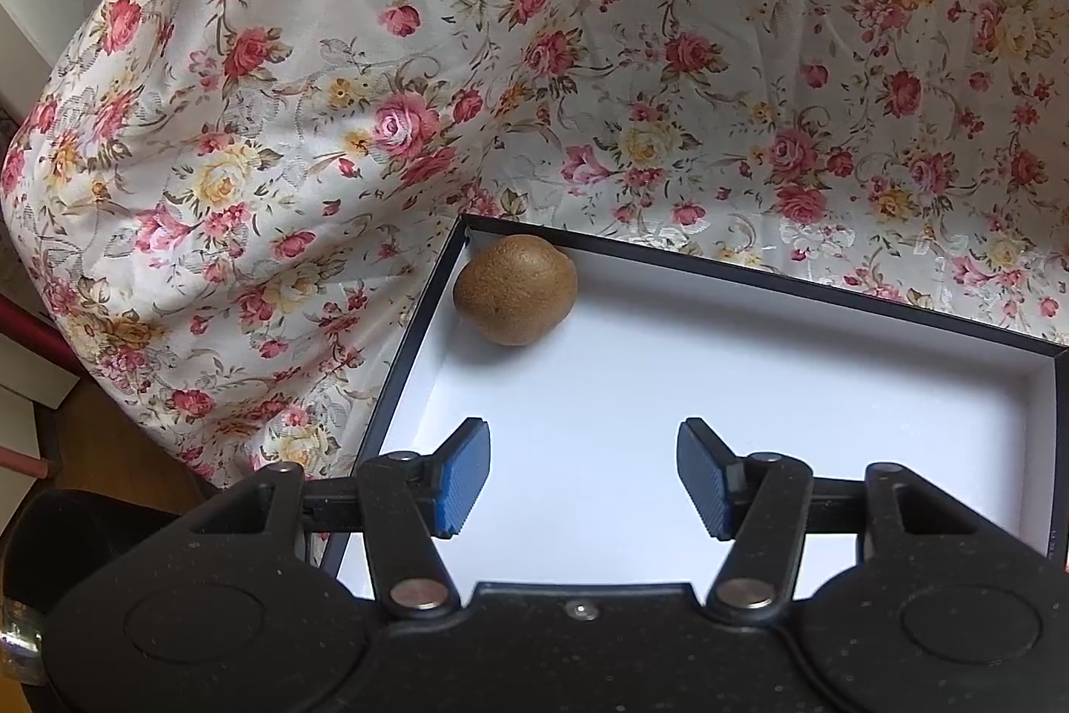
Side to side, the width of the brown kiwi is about 4.7 centimetres.
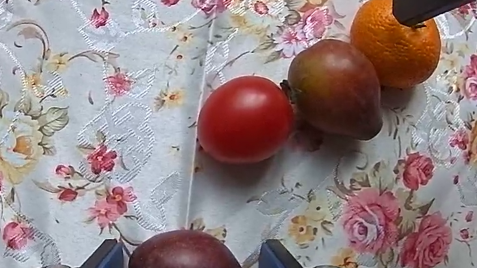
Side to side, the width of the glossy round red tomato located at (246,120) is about 3.4 centimetres.
